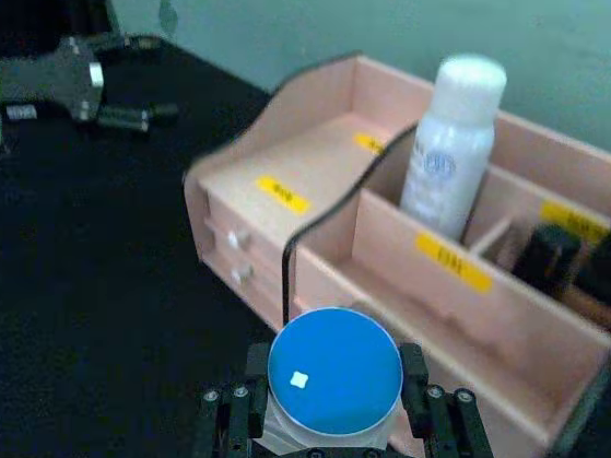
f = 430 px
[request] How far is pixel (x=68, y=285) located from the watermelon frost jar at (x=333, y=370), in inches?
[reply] 11.3
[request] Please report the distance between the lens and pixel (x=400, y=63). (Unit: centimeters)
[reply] 45.5
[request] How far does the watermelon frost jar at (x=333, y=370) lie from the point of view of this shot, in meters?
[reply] 0.152
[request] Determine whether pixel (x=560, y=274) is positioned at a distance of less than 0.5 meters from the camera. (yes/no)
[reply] Yes
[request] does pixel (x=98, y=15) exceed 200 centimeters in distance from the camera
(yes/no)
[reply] No
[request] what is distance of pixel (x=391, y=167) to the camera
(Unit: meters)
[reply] 0.296
